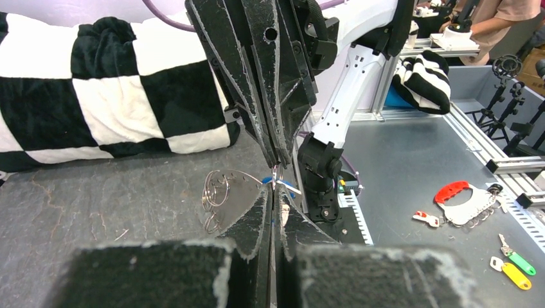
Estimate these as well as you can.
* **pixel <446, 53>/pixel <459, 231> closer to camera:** pixel <459, 231>
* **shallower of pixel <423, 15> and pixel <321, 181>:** pixel <321, 181>
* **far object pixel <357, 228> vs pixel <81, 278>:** pixel <357, 228>
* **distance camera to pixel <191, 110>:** 25.0 inches
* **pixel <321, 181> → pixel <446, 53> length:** 40.4 inches
